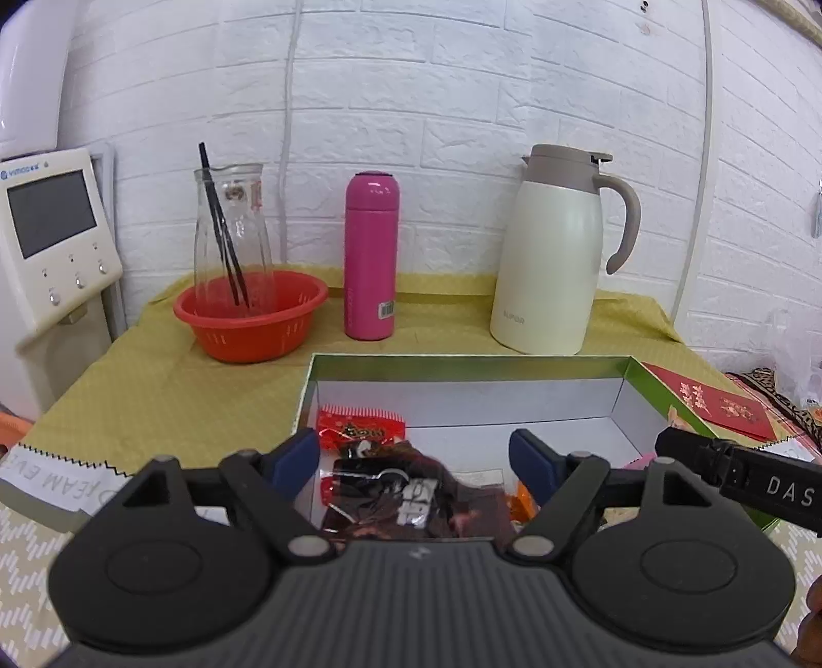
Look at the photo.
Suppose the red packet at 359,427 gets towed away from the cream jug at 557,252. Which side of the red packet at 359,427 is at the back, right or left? right
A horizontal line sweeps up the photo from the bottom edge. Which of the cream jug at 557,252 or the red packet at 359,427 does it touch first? the red packet
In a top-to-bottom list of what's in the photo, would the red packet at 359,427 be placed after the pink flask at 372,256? yes
